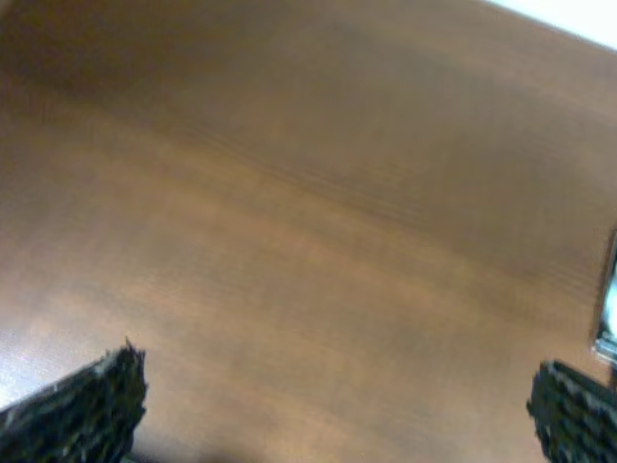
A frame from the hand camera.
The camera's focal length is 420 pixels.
Which is the more faraway one, the spot at pixel (375,317) or the spot at pixel (423,116)?
1. the spot at pixel (423,116)
2. the spot at pixel (375,317)
Answer:
1
How much distance separates the camera from the spot at pixel (265,167)?
1. 24.6cm
2. 35.5cm
3. 51.1cm
4. 17.1cm
Answer:
3
Range to the spot at pixel (566,199)?
1. 50.8cm
2. 32.4cm
3. 13.2cm
4. 20.7cm
Answer:
1
Please compute the straight-line distance between the spot at pixel (423,116) and the spot at pixel (600,79).
1. 28.8cm
2. 9.7cm
3. 16.7cm
Answer:
1
Camera distance of the spot at pixel (600,79)?
1. 57.3cm
2. 121.8cm
3. 83.6cm
4. 39.3cm
Answer:
1
Quick one: the spot at pixel (365,344) or the spot at pixel (507,77), which is farther out from the camera?
1. the spot at pixel (507,77)
2. the spot at pixel (365,344)
Answer:
1
